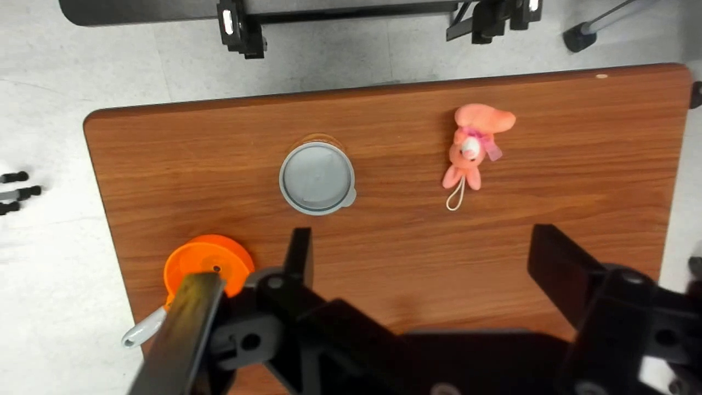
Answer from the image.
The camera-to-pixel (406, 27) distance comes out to 107.7 centimetres.
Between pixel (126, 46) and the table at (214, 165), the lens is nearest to the table at (214, 165).
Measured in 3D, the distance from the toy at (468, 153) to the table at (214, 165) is 24.4 centimetres.
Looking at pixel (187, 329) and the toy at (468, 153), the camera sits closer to pixel (187, 329).
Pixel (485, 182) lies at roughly 41.5 centimetres from the camera.
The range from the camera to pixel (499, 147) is 40.4 centimetres.
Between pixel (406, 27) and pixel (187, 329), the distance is 111.3 centimetres.
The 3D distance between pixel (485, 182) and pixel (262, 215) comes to 23.1 centimetres.
